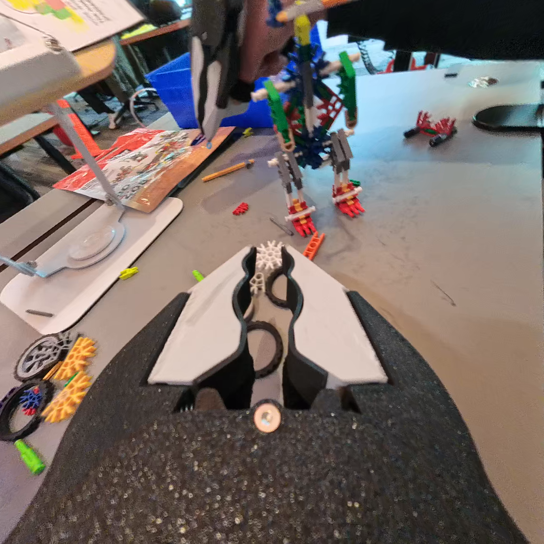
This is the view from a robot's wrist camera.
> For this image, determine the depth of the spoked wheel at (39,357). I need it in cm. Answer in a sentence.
It's about 21.5 centimeters away.
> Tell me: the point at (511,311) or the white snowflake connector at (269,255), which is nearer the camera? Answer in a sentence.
Pretty sure it's the point at (511,311).
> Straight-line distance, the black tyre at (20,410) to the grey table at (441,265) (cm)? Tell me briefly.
About 37.8 centimeters.
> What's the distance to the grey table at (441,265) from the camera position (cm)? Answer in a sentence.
The grey table at (441,265) sits about 19.1 centimeters away.
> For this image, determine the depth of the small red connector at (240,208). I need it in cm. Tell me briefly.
Depth: 29.3 centimeters.
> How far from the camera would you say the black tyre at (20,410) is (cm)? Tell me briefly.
About 19.5 centimeters.
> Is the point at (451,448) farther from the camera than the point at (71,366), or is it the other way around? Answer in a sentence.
The point at (71,366) lies farther out.
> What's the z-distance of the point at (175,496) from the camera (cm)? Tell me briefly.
Close to 4.1 centimeters.
